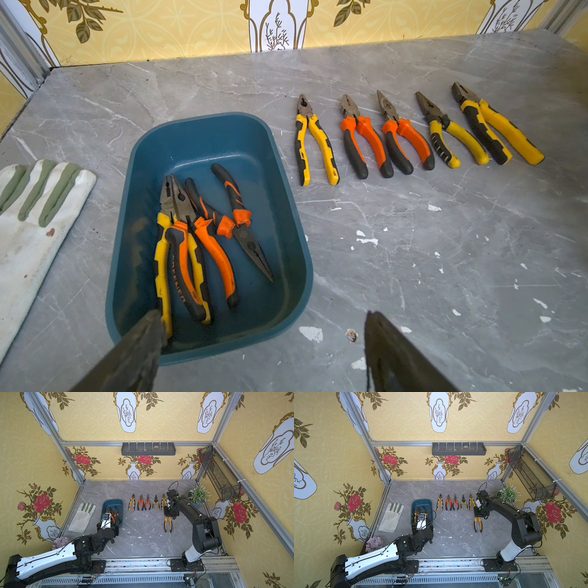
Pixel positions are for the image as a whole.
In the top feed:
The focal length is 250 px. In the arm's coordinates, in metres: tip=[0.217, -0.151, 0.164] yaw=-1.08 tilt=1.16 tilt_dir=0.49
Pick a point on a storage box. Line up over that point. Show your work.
Storage box: at (202, 147)
Spot straight below the gripper: (260, 368)
Error right in the image ≈ -0.079 m
Error up in the image ≈ 0.230 m
Image right, in the arm's axes = (cos(yaw), sin(yaw)) = (cos(-1.08), sin(-1.08)) = (0.471, -0.882)
Image up, in the arm's axes = (-sin(yaw), cos(yaw)) = (0.882, 0.471)
Move = error right × image right + error up × image up = -0.079 × (0.471, -0.882) + 0.230 × (0.882, 0.471) = (0.166, 0.178) m
Goal = tip + move = (0.217, -0.151) + (0.166, 0.178) = (0.383, 0.027) m
Distance to move = √(0.166² + 0.178²) = 0.243 m
Already lined up (within 0.02 m)? 0.243 ≥ 0.02, so no
